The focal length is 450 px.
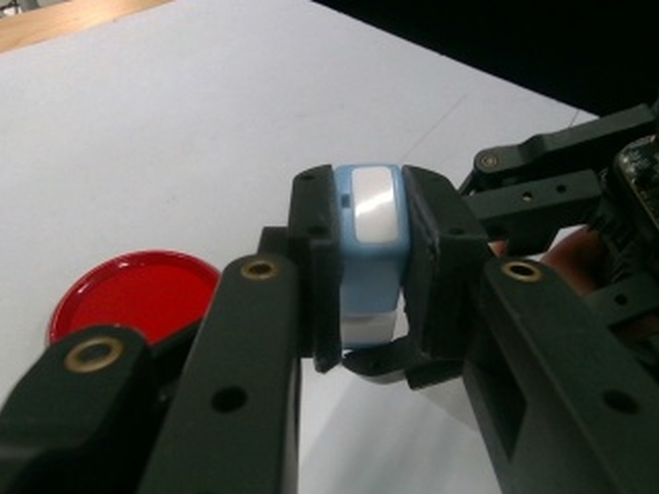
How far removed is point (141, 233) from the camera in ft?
0.80

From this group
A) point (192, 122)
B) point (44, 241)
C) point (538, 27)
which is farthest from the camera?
point (538, 27)

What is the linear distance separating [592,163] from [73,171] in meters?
0.27

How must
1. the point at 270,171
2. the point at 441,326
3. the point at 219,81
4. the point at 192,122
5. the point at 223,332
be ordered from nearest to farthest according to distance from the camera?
1. the point at 223,332
2. the point at 441,326
3. the point at 270,171
4. the point at 192,122
5. the point at 219,81

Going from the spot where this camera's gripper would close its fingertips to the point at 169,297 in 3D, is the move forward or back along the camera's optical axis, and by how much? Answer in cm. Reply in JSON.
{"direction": "forward", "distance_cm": 9.6}

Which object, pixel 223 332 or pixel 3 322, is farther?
pixel 3 322

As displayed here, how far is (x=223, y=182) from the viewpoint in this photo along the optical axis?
0.919 feet

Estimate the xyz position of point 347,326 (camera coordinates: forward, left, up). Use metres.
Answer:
(0.115, -0.005, -0.020)

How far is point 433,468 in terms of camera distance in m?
0.18

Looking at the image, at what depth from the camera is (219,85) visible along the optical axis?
354 millimetres

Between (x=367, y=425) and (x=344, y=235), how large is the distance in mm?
123

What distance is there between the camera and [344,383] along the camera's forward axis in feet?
0.66

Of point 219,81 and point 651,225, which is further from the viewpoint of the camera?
point 219,81

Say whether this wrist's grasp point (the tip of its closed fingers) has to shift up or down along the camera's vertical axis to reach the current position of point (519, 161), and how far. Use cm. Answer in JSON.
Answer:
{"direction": "up", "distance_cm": 2.3}

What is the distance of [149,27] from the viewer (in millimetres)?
399

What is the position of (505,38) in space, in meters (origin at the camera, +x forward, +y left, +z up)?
(0.650, -0.259, 0.308)

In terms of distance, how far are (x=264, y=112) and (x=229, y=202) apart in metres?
0.10

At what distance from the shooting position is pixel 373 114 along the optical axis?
0.36 m

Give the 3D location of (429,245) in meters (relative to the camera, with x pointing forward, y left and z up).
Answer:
(0.085, -0.019, 0.000)

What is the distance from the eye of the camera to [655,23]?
0.59 m

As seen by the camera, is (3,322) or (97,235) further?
(97,235)

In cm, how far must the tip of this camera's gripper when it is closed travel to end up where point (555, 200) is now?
7.0

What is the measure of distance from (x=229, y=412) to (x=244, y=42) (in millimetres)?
416

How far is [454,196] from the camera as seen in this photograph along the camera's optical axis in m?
0.10

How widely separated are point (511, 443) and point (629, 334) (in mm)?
73

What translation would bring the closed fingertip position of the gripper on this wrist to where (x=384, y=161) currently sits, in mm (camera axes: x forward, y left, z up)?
(211, -33, 56)

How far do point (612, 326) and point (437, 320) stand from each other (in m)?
0.06
